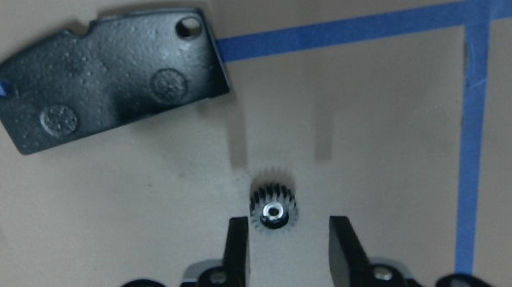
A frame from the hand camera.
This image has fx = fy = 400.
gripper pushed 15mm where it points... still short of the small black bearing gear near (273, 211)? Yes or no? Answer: Yes.
